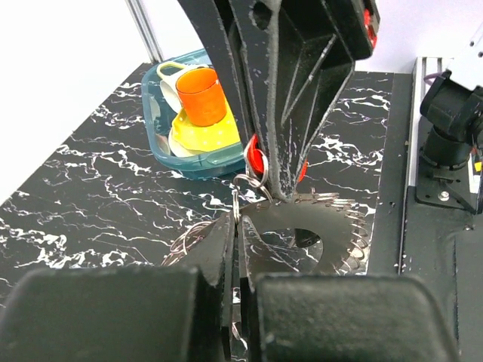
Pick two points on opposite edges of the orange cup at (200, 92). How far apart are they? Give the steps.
Actual span ≈ 11.4 cm
Endpoints: (191, 70), (213, 124)
Span in the image = √((213 − 191)² + (124 − 70)²) = 58 px
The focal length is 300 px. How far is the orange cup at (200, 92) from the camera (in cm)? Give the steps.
Distance from the camera = focal length × actual span ÷ span in the image = 300 × 11.4 ÷ 58 = 59.0 cm
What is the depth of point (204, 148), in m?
0.57
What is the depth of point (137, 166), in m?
0.60
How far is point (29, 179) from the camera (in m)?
0.64
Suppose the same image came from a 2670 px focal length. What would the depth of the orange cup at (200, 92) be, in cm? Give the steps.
Distance from the camera = focal length × actual span ÷ span in the image = 2670 × 11.4 ÷ 58 = 524.8 cm
